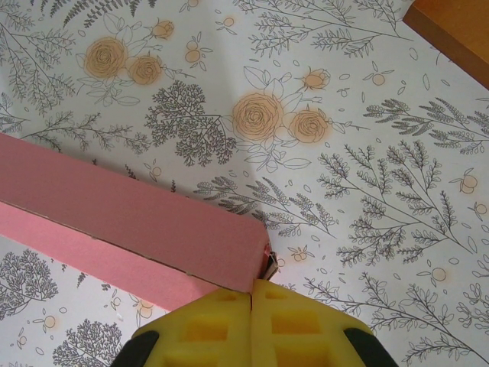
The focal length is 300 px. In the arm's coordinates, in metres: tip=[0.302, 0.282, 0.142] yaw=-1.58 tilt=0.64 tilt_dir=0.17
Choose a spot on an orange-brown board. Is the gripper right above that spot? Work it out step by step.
Orange-brown board: pixel (454, 26)
Going straight down, the gripper lands at: (271, 265)
Gap right in the image ≈ 0.136 m
Gap up in the image ≈ 0.165 m
Image right, in the arm's axes = (cos(yaw), sin(yaw)) = (cos(-1.58), sin(-1.58)) = (-0.009, -1.000)
Image up, in the arm's axes = (-sin(yaw), cos(yaw)) = (1.000, -0.009)
Move = gap right × image right + gap up × image up = 0.136 × (-0.009, -1.000) + 0.165 × (1.000, -0.009) = (0.164, -0.137) m
Goal = tip + move = (0.302, 0.282) + (0.164, -0.137) = (0.466, 0.145) m
Distance to move = √(0.164² + (-0.137)²) = 0.214 m
Lined up (within 0.02 m)? 0.214 ≥ 0.02, so no
